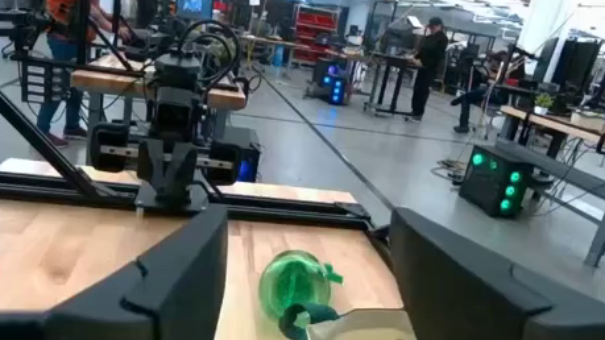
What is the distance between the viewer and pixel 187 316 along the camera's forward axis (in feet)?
0.235

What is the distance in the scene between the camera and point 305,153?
412.4cm

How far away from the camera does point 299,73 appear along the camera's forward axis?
6431mm

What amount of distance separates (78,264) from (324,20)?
5772 mm

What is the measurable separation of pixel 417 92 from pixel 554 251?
3182mm

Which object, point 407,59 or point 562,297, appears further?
point 407,59

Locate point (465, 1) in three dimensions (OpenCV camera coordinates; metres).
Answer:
(2.178, -2.257, 5.767)

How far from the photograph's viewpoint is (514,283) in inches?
2.74

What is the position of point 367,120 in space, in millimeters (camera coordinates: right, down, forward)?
(863, -678, 5854)

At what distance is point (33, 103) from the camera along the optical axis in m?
1.872

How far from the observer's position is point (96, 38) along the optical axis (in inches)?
80.91

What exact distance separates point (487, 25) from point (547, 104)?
2.699 m

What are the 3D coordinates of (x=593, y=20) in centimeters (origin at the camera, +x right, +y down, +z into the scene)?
(313.2, -162.0, 473.0)

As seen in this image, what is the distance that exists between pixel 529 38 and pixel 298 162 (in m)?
3.306

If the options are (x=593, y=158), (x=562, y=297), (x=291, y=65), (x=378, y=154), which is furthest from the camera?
(x=291, y=65)

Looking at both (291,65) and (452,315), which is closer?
(452,315)

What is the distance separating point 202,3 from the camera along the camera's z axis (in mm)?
2881

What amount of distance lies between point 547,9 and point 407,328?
5.698 metres

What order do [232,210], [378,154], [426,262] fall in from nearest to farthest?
[426,262]
[232,210]
[378,154]

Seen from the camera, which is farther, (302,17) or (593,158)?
(302,17)

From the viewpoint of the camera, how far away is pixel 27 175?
0.716m

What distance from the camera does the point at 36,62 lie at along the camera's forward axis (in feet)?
5.797

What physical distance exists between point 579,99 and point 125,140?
12.462 ft
